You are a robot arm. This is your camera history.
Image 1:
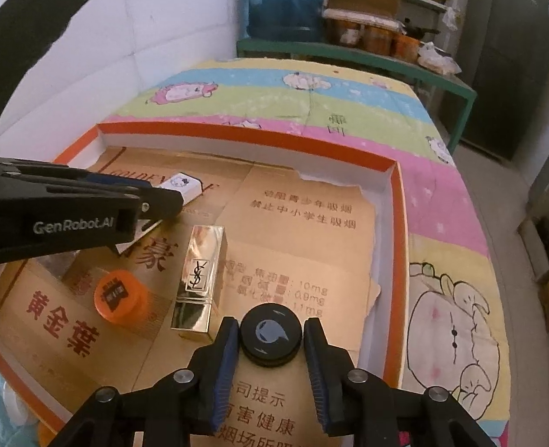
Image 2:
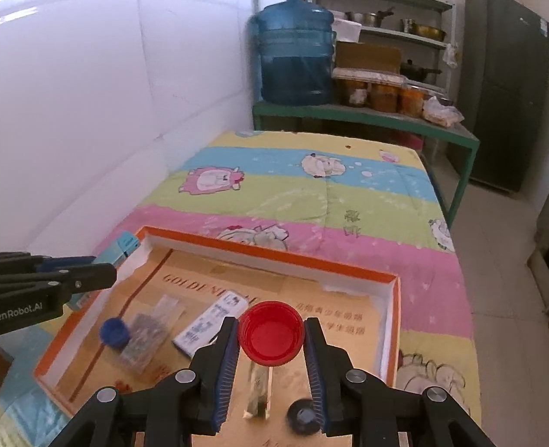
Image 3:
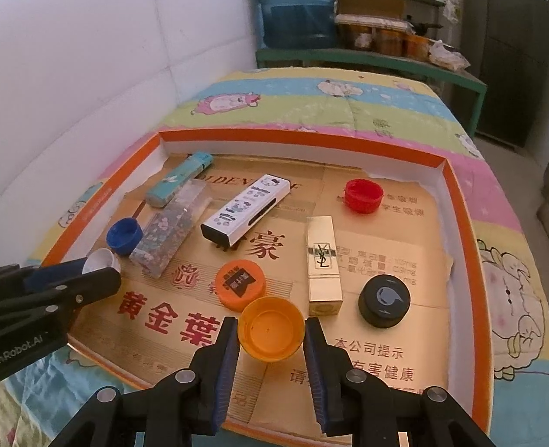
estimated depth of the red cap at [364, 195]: 205 mm.
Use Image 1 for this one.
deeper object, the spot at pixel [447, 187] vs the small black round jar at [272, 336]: The spot at pixel [447, 187].
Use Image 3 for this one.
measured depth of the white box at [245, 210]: 185 mm.
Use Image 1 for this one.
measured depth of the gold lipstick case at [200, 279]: 123 mm.
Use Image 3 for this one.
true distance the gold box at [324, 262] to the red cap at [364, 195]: 85 mm.
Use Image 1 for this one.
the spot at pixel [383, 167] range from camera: 189 mm.
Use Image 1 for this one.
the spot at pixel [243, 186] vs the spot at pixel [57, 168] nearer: The spot at pixel [57, 168].
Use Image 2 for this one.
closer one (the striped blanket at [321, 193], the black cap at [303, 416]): The black cap.
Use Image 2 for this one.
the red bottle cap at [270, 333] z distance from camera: 113 mm.
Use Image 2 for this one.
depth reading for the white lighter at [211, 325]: 214 mm.
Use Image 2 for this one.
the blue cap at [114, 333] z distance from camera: 208 mm.
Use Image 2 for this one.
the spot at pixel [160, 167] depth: 484 mm.
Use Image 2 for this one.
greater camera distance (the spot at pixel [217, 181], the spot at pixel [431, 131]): The spot at pixel [431, 131].
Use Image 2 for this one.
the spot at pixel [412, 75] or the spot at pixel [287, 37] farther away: The spot at pixel [412, 75].
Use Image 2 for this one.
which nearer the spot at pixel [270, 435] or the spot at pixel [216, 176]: The spot at pixel [270, 435].
